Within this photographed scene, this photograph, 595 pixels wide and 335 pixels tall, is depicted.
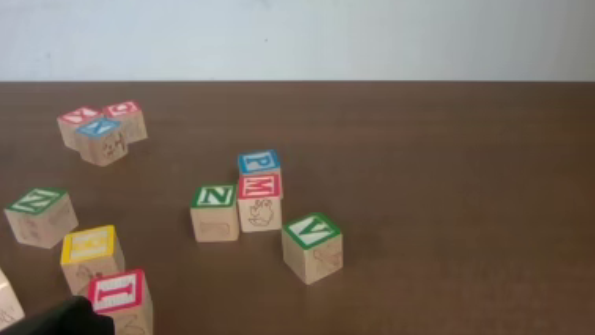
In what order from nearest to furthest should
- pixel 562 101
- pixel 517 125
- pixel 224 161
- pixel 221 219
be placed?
pixel 221 219
pixel 224 161
pixel 517 125
pixel 562 101

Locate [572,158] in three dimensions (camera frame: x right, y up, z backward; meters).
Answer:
(0.256, 0.008, -0.451)

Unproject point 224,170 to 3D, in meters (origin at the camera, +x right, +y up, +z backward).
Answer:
(-0.064, -0.002, -0.467)

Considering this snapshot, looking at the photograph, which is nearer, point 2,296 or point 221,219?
point 2,296

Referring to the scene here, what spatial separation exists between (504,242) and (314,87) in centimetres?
32.0

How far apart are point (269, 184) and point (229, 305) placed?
96mm

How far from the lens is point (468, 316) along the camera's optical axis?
308 mm

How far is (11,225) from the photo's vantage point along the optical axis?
388mm

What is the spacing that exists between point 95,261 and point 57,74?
401mm

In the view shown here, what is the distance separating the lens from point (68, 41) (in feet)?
2.051

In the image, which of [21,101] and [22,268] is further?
[21,101]

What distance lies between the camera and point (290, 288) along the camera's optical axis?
0.340 m

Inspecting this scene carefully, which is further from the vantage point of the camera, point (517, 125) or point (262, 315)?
point (517, 125)

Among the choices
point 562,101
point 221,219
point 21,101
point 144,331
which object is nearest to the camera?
point 144,331

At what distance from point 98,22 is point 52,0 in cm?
5.3

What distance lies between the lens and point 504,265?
344 millimetres

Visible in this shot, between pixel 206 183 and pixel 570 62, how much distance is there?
1.482ft

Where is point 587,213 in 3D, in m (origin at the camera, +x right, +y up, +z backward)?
(0.230, -0.036, -0.384)

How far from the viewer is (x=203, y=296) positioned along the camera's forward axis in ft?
1.111

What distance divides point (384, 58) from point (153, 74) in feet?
0.930

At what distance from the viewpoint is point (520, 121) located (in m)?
0.516

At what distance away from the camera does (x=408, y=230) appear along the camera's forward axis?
15.01 inches

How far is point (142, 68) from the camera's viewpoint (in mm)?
637
